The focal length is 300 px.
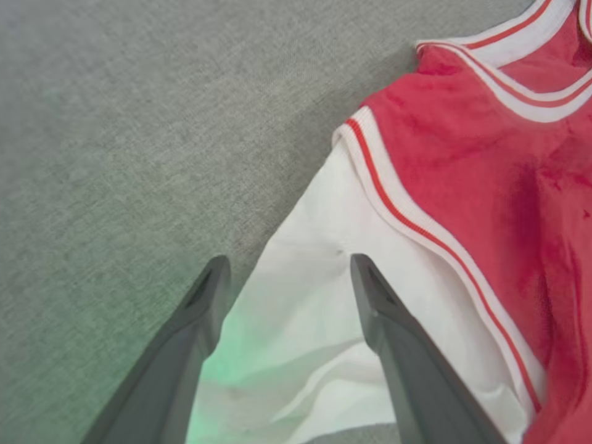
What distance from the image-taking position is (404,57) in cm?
16.1

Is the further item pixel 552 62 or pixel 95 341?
pixel 552 62

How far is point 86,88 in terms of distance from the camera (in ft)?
0.397

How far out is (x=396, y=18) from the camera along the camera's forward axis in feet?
0.534

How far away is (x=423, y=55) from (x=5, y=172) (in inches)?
7.64

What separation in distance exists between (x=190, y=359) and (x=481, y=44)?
0.216 m

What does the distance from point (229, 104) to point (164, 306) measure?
0.090 meters

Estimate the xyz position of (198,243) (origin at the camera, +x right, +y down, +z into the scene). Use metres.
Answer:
(-0.041, 0.009, 0.126)

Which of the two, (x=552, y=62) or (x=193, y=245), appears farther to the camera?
(x=552, y=62)

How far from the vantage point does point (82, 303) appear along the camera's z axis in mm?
111

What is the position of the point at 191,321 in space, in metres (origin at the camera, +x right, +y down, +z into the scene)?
(-0.027, 0.026, 0.078)

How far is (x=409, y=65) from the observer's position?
16.2 centimetres

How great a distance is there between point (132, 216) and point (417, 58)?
0.162 meters

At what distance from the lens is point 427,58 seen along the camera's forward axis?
148 mm

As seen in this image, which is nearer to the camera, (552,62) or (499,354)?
(499,354)

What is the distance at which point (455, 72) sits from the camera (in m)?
0.144

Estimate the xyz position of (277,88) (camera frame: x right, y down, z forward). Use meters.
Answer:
(-0.009, -0.064, 0.143)

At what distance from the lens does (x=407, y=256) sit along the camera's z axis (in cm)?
13.3

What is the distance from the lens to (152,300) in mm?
117

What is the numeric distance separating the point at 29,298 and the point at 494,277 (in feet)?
0.645

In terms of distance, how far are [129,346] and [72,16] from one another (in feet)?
0.468
